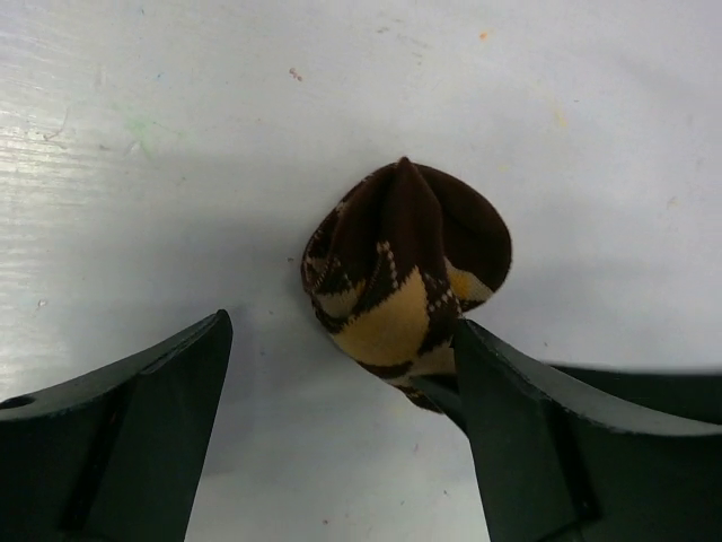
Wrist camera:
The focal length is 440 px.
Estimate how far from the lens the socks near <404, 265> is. Maybe 15.3 cm.
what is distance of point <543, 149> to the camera Roughly 25.6 cm.
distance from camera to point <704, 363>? 39.0 cm from the camera.
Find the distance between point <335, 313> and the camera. Estimated at 16.2 cm.
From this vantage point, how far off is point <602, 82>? The depth is 27.7 cm.
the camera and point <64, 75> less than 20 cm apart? Yes.
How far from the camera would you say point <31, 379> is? About 14.7 cm.
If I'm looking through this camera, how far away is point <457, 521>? It's roughly 25.5 cm from the lens.
